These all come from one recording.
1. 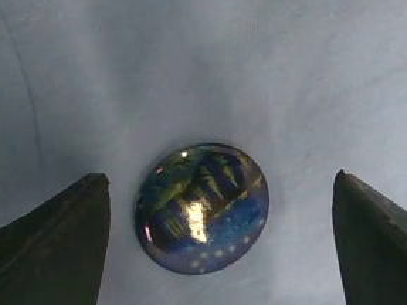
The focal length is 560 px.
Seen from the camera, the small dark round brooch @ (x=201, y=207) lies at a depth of 17.2 centimetres.
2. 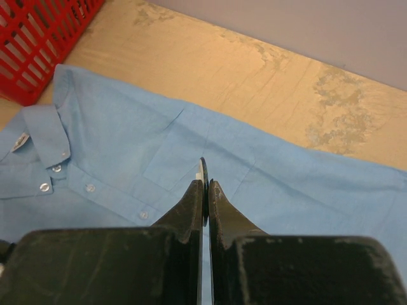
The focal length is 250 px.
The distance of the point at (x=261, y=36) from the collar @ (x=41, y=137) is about 39.7 centimetres.
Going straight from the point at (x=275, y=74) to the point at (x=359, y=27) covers 13.5 centimetres.
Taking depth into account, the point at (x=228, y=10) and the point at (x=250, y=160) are 25.8 centimetres apart.
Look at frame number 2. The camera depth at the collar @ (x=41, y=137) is 36.5 centimetres.
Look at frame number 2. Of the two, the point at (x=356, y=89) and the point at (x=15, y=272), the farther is the point at (x=356, y=89).
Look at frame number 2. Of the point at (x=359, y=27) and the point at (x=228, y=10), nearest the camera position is the point at (x=359, y=27).
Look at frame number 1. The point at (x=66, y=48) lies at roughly 14.0 centimetres from the camera.
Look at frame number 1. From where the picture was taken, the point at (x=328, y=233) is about 20.1 centimetres away.
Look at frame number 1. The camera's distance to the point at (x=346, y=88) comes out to 17.9 centimetres.
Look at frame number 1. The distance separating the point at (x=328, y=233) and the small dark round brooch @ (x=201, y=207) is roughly 5.5 centimetres.
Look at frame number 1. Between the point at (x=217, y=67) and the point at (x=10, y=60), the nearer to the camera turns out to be the point at (x=10, y=60).
